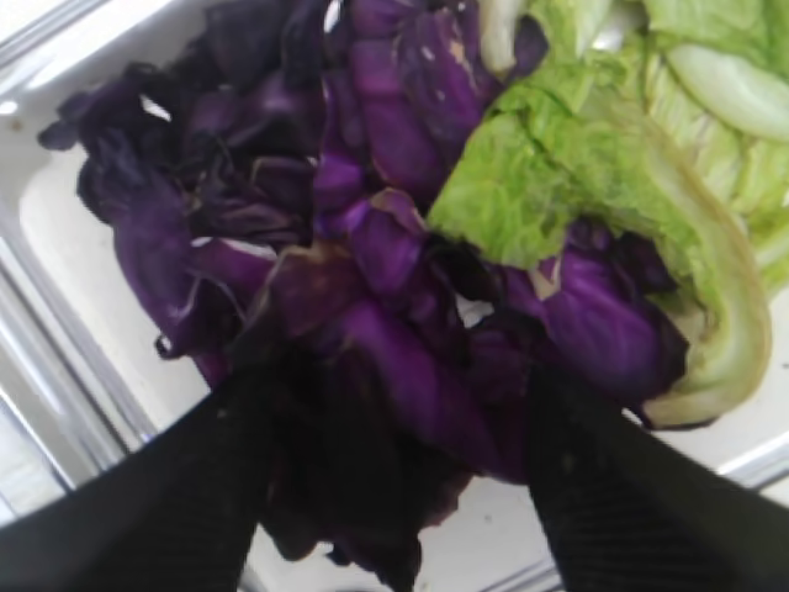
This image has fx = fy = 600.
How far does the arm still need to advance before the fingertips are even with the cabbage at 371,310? approximately 1.0 centimetres
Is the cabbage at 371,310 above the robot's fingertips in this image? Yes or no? yes
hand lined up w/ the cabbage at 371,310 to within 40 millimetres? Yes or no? yes
